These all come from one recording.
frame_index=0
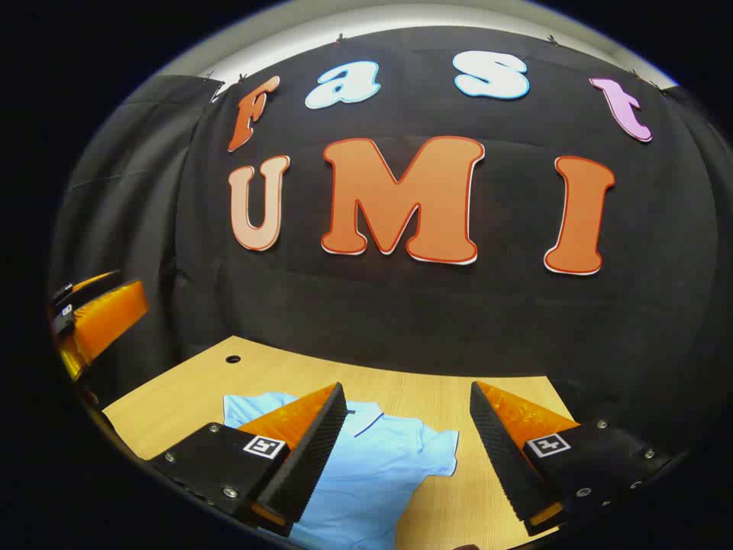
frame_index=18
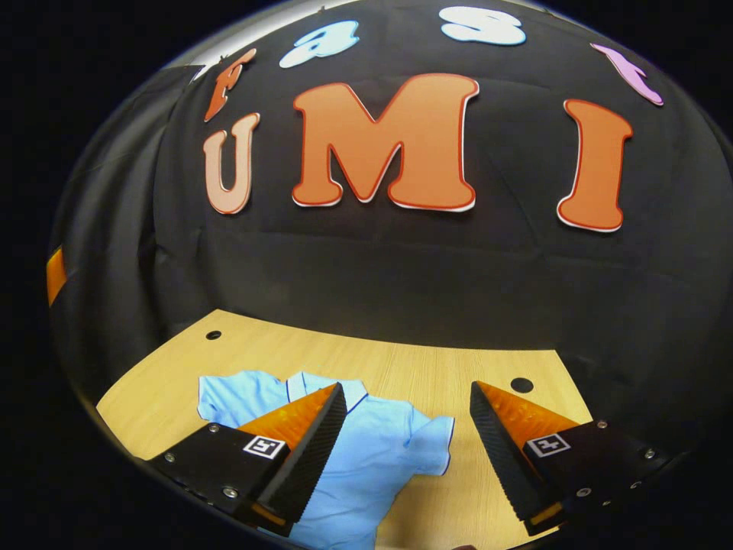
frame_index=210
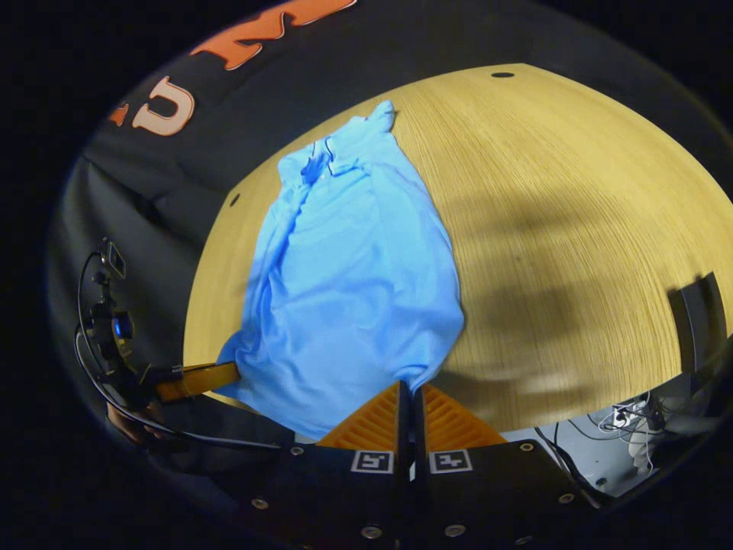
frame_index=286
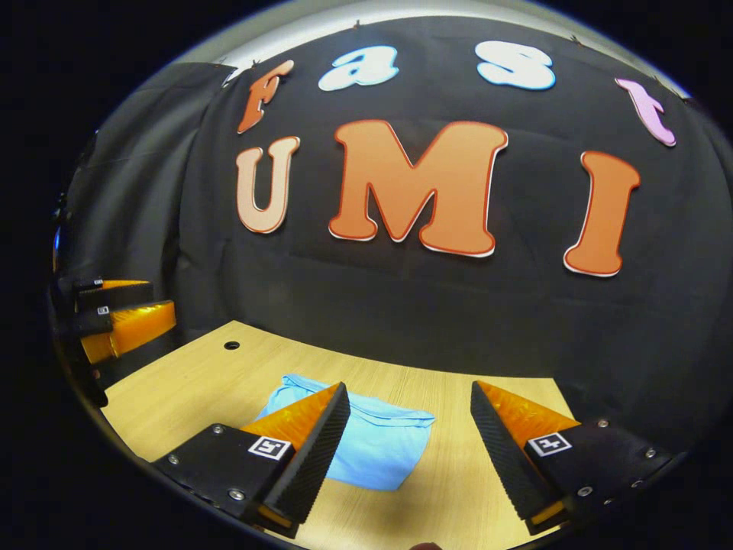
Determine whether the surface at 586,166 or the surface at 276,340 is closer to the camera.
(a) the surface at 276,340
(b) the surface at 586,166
(b) the surface at 586,166
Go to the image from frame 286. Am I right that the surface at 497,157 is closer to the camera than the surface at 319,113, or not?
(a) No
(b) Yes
(b) Yes
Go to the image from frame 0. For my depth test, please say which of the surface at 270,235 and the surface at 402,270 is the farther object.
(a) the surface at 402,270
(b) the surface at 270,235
(b) the surface at 270,235
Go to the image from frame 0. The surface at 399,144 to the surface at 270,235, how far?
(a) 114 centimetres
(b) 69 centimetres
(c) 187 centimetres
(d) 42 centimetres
(d) 42 centimetres
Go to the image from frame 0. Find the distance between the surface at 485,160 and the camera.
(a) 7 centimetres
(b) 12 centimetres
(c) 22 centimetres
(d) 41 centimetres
(d) 41 centimetres
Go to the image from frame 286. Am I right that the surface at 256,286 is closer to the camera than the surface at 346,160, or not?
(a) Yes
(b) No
(b) No
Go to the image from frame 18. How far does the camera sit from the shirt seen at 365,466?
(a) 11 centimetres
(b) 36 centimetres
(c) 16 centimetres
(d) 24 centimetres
(d) 24 centimetres
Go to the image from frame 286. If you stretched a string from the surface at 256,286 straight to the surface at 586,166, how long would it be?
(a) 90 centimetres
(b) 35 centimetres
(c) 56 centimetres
(a) 90 centimetres
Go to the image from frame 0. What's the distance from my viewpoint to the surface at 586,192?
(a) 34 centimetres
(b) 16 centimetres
(a) 34 centimetres
